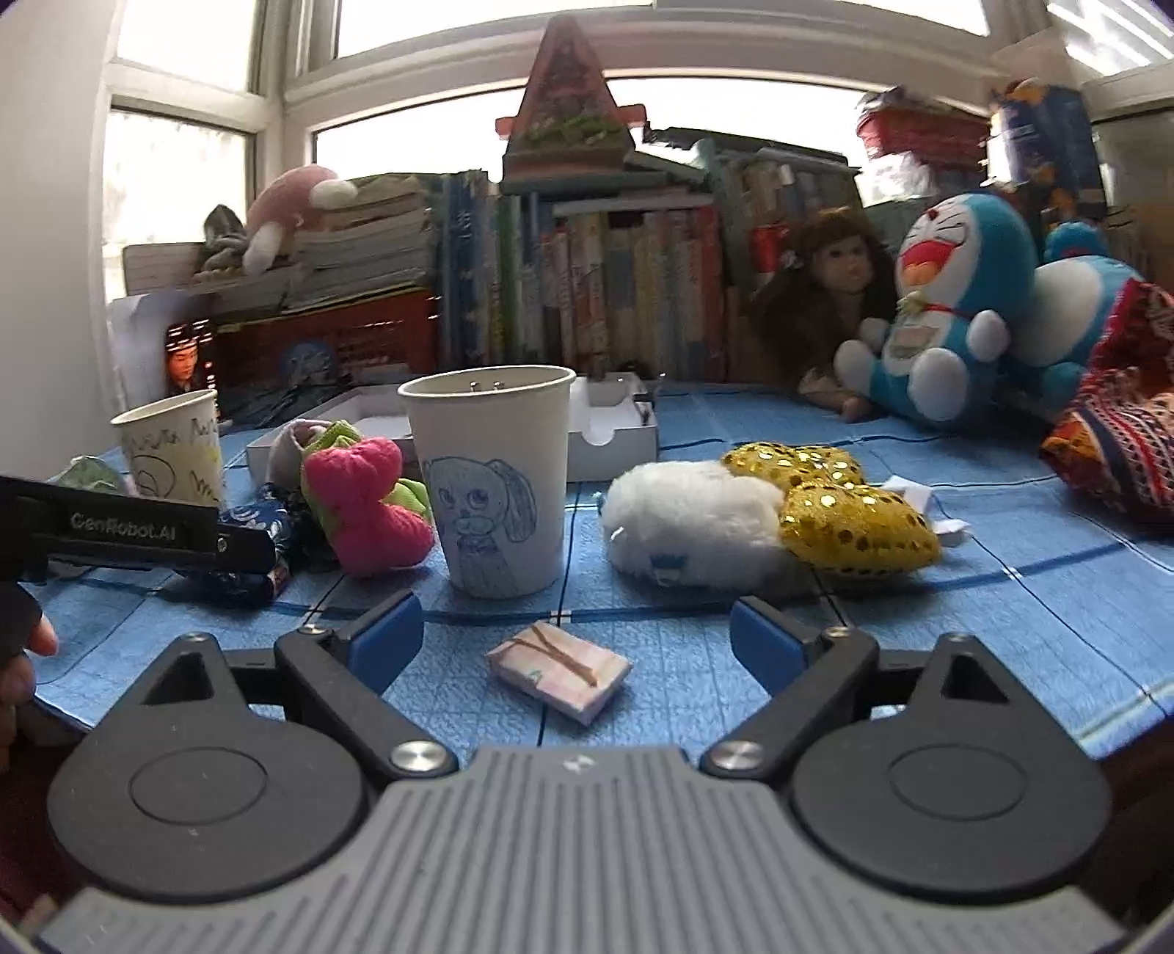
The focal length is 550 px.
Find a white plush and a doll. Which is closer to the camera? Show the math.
White plush: pixel (690, 522), depth ≈ 21.4 cm
Doll: pixel (837, 287), depth ≈ 53.6 cm
Compare the depths: 21.4 < 53.6
Answer: white plush
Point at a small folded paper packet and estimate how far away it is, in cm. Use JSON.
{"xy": [560, 668], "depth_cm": 16.6}
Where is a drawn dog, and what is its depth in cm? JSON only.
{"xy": [494, 478], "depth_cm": 21.3}
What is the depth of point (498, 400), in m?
0.201
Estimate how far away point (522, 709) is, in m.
0.164
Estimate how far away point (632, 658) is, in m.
0.186
